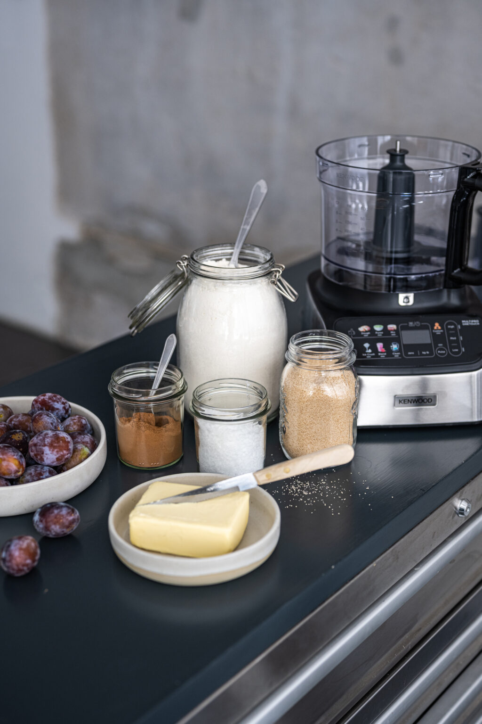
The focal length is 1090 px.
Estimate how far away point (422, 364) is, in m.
1.17
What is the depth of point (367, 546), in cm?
99.7
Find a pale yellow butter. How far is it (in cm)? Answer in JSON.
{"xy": [189, 522], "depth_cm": 93.1}
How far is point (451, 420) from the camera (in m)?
1.19
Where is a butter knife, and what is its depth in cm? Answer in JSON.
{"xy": [266, 475], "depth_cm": 100.1}
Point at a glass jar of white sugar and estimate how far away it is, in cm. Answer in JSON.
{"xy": [225, 316], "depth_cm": 111.7}
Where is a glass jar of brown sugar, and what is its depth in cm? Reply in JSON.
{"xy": [317, 393], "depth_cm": 108.2}
